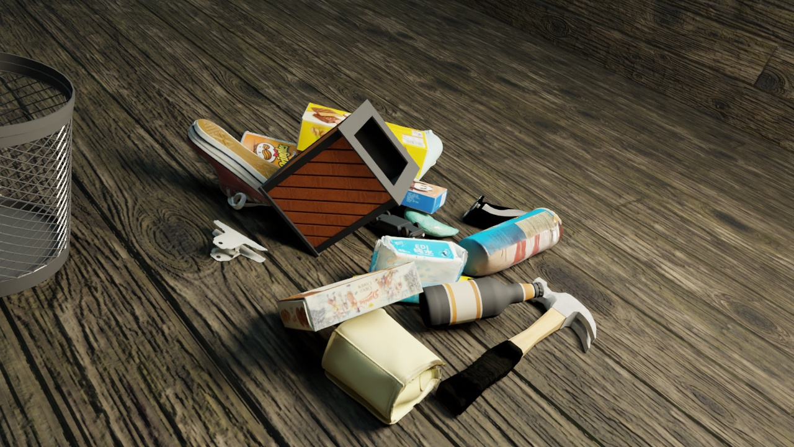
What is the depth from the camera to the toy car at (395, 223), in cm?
98.6
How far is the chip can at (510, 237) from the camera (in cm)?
100.7
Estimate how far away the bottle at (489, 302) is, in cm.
82.7
